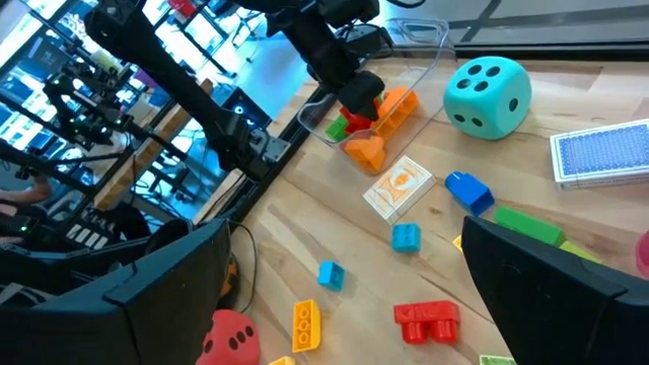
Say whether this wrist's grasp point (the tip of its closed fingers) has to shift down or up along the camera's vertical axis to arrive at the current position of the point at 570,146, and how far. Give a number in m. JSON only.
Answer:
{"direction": "up", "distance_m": 0.056}

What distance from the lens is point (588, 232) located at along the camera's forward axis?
0.33 meters

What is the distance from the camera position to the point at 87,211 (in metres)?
1.56

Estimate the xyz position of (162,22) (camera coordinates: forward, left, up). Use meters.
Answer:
(4.064, 1.987, 1.949)

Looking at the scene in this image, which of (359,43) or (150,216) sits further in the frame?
(150,216)

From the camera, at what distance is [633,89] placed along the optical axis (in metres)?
0.38

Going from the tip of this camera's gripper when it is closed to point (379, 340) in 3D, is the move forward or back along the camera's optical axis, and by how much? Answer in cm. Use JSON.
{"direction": "forward", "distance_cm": 28.2}

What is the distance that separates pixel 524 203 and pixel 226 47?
4779 millimetres

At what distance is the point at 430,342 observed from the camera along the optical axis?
0.36 meters

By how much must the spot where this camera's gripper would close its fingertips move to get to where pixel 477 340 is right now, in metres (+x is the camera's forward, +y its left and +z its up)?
(0.224, -0.146, -0.145)

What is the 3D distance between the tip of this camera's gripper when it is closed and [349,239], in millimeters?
404

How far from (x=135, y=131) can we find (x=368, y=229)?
1510 mm

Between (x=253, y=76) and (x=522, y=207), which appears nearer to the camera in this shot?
(x=522, y=207)

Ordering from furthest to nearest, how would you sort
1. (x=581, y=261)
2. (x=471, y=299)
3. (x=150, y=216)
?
(x=150, y=216), (x=471, y=299), (x=581, y=261)

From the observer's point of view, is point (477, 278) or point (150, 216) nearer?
point (477, 278)

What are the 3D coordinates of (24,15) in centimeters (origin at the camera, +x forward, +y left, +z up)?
(286.0, 259.8, 143.0)

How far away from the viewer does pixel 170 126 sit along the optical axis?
155.7 centimetres

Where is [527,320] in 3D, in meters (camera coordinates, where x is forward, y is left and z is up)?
(0.079, -0.049, -0.034)

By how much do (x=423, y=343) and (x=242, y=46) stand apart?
4954 mm

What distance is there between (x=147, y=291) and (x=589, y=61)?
561 mm

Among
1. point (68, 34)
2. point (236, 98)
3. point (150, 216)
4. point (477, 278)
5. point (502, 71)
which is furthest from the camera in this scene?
point (68, 34)

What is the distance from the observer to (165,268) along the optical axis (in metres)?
0.07

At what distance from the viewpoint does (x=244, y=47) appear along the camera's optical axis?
15.035 feet

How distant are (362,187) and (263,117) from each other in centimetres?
211.9

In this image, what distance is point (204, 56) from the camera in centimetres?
436.7

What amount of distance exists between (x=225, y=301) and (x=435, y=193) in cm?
38.0

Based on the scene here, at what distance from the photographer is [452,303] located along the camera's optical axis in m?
0.34
